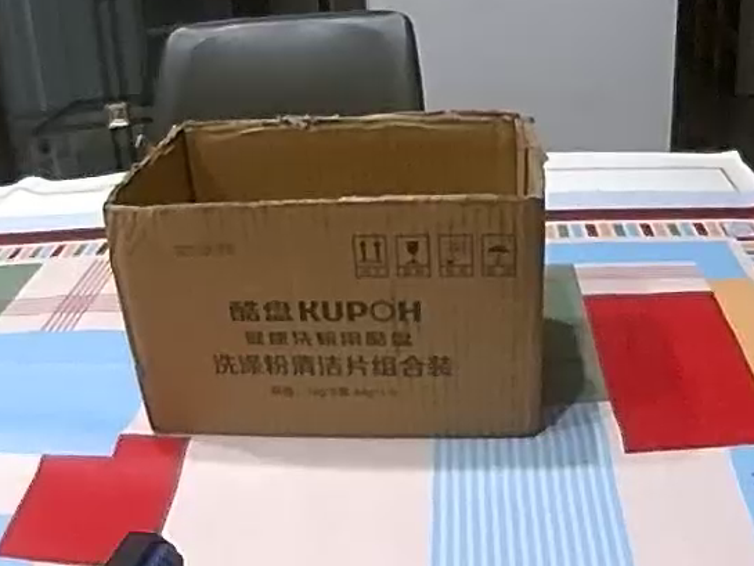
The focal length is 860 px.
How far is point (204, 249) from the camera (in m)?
0.418
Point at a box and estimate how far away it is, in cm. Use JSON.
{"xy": [310, 276], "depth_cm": 42.4}
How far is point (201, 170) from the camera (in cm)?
54.4
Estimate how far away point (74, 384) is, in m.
0.533
